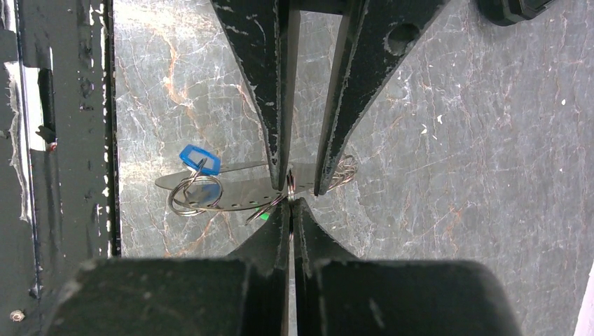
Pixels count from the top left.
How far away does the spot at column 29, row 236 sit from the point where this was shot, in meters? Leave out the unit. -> 0.268
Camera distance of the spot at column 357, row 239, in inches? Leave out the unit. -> 14.4
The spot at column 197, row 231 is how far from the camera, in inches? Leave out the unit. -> 12.3
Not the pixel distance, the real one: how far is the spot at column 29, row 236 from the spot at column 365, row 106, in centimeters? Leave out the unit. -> 32.1
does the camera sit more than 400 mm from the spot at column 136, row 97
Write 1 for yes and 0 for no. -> 0
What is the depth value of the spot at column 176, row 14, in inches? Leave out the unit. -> 10.6
